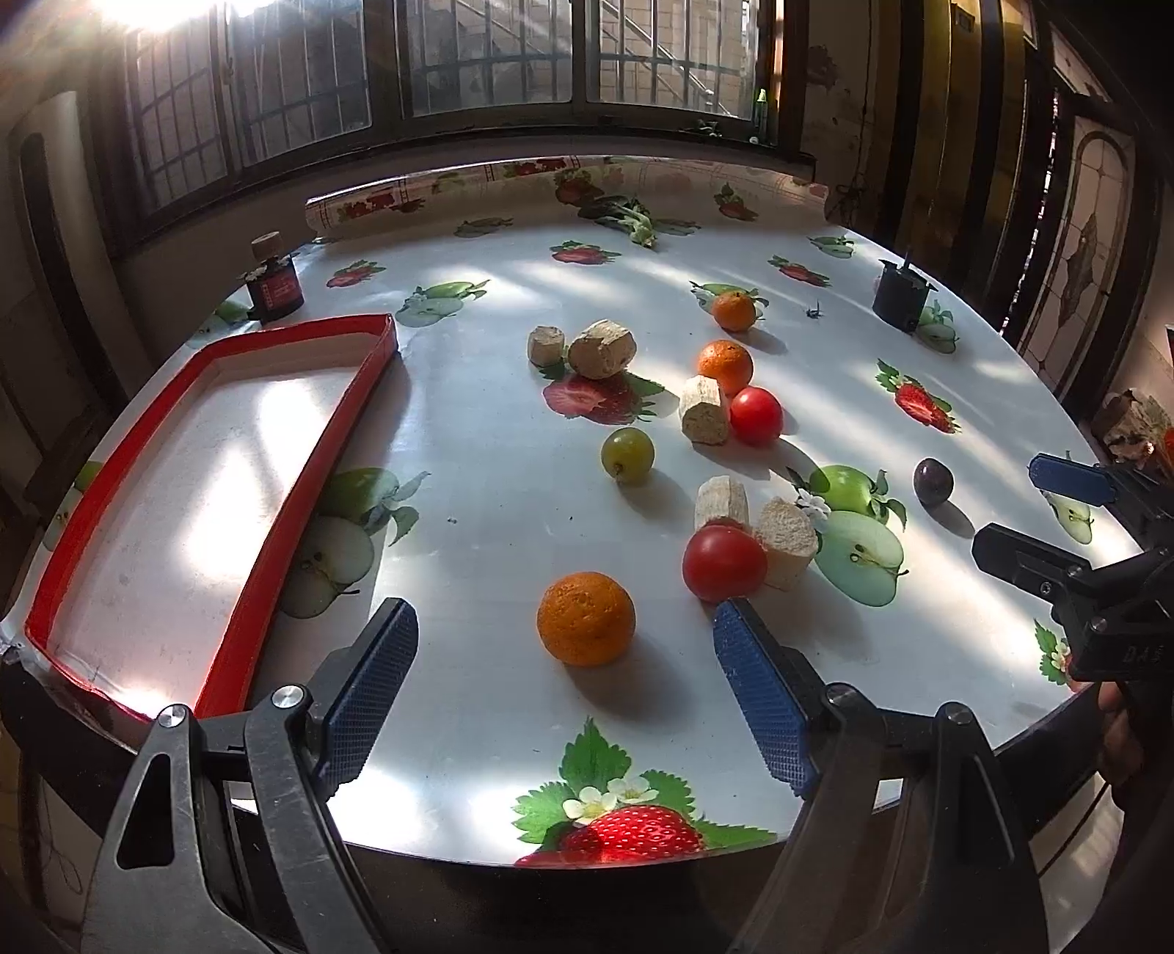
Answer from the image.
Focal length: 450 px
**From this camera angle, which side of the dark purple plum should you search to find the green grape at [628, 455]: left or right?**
left

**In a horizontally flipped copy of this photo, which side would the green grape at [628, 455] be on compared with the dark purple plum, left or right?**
right

